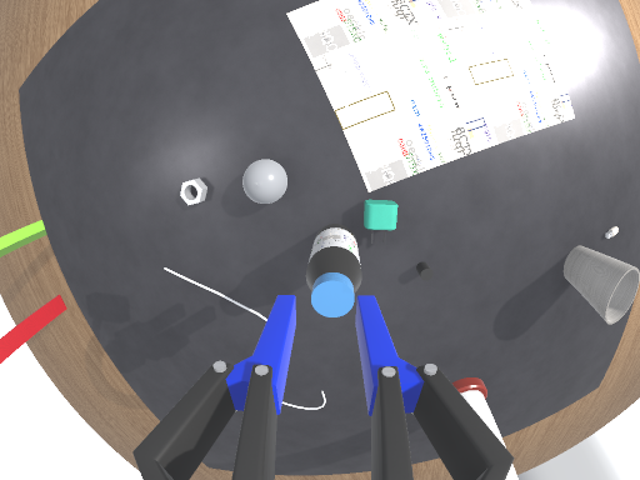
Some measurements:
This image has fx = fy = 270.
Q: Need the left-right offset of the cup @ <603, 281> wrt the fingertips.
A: Something like 32.7 cm to the right.
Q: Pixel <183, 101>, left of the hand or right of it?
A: That's left.
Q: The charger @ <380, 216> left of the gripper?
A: No
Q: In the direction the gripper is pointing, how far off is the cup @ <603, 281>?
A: Looks like 5.6 cm.
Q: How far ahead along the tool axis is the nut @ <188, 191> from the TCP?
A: Around 15.2 cm to go.
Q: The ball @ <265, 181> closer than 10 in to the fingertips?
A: Yes
